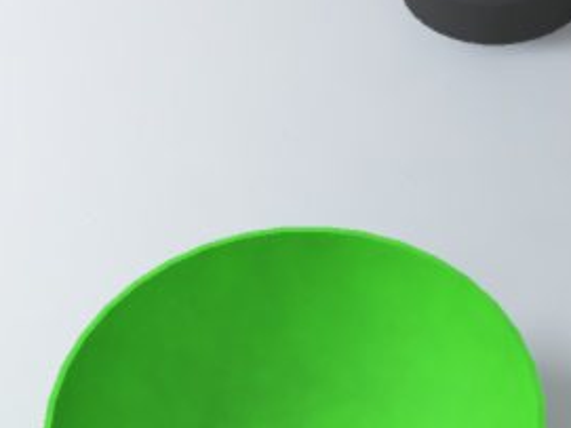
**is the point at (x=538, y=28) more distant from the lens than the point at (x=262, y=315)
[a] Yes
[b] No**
[a]

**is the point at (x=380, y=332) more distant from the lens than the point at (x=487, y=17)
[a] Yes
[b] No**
[b]

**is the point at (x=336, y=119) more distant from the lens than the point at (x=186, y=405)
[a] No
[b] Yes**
[b]

